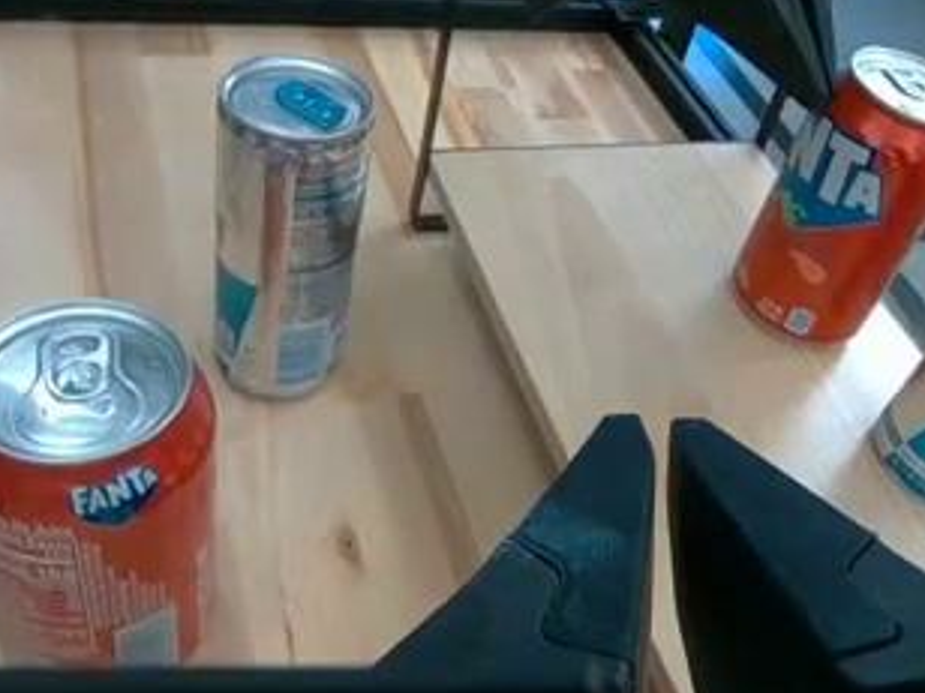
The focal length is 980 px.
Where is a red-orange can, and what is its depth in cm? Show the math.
Location: (881, 154)
Edges: (790, 154), (916, 235)
Apparent size = sqrt((916 - 790)^2 + (235 - 154)^2) = 150 px
Real size ≈ 6.1 cm
Distance from the camera = focal length * real size / apparent size = 980 * 6.1 / 150 = 39.9 cm
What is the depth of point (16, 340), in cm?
25.0
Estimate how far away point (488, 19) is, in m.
0.670
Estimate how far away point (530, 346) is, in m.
0.403
